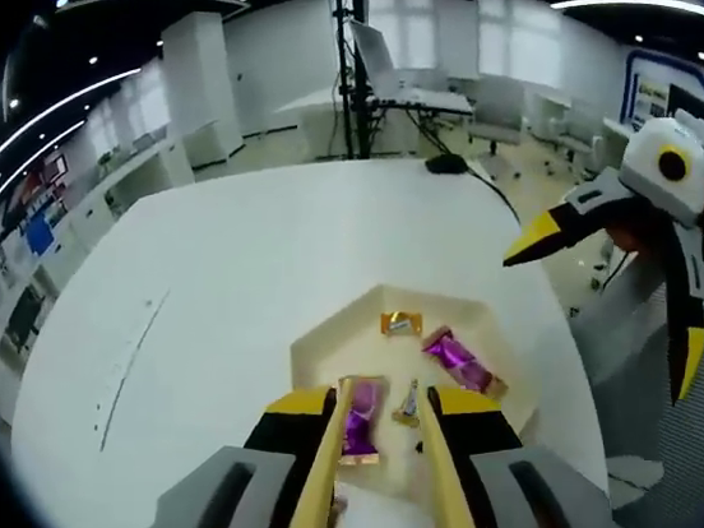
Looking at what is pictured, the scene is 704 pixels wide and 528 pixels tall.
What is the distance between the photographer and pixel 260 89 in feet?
11.792

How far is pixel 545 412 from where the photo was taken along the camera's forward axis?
17.2 centimetres

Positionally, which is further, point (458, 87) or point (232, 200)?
point (458, 87)

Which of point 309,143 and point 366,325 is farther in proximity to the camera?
point 309,143

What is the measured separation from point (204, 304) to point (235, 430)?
191 mm

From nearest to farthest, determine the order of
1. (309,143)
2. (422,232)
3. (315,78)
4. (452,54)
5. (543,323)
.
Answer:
(543,323) < (422,232) < (309,143) < (452,54) < (315,78)

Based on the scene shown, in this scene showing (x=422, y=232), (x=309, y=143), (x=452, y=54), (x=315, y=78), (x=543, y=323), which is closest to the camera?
(x=543, y=323)

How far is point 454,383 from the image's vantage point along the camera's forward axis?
0.213 m

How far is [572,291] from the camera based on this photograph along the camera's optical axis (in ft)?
3.712

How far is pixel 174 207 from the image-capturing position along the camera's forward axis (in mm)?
637

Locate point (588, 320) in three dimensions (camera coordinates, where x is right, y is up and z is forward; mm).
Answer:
(272, -64, 218)

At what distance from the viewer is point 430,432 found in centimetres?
6.8

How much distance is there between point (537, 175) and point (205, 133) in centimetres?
418.5

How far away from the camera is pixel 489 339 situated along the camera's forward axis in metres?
0.227

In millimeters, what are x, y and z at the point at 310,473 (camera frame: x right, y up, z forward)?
(-12, -55, 55)

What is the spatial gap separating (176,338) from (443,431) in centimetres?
35.3

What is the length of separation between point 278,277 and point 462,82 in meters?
4.220

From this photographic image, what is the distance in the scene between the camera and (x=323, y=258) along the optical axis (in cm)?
37.6

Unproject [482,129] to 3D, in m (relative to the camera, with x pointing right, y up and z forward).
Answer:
(1.157, 1.246, 2.030)

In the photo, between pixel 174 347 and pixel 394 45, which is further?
pixel 394 45

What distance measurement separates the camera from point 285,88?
3593 millimetres

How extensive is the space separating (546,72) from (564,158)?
1803mm

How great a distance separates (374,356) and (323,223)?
0.255 m
